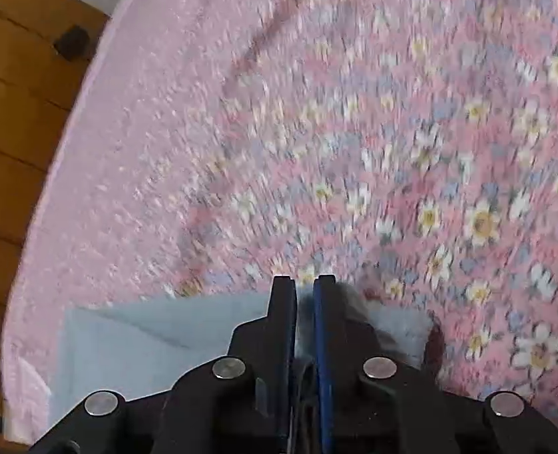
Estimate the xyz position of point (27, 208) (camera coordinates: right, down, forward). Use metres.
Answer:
(-1.474, -0.070, 2.101)

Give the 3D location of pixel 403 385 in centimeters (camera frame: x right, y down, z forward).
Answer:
(2.5, 3.3, 7.9)

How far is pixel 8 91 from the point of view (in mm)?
2042

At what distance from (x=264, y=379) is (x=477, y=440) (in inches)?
1.82

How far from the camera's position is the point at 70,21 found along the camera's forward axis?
2.37 meters

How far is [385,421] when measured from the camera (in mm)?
74

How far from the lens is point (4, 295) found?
6.812ft

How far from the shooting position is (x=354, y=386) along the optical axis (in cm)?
8.2

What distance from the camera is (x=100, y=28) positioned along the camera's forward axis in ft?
8.29

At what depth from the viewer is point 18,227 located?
2.05 meters

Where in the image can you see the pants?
(146,349)

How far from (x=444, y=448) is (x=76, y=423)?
0.07 metres

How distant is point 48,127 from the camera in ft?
7.30
